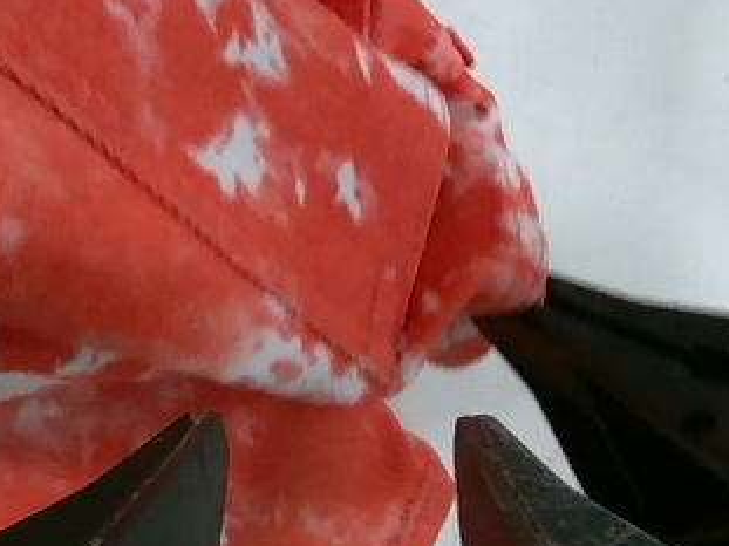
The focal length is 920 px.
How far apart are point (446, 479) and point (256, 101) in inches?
7.99

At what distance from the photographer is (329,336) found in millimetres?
215

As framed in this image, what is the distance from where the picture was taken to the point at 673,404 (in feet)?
0.68

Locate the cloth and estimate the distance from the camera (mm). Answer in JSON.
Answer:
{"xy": [38, 153], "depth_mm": 152}

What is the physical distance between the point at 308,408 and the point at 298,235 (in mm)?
94

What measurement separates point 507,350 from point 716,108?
42.6cm

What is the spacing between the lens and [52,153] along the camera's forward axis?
15.5 cm

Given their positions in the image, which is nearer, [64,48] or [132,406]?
[64,48]

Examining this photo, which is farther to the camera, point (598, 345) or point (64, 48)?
point (598, 345)

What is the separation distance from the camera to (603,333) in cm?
22.9

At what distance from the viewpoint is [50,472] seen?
0.23 metres

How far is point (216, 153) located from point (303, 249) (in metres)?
0.03

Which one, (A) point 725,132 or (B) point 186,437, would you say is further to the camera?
(A) point 725,132

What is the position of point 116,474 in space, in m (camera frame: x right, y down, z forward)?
(-0.030, 0.025, 0.111)

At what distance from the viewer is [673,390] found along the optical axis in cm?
20.9

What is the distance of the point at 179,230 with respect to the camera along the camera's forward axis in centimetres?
17.7

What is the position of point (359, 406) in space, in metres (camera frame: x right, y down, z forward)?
(-0.002, 0.044, 0.303)

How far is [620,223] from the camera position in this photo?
19.76 inches
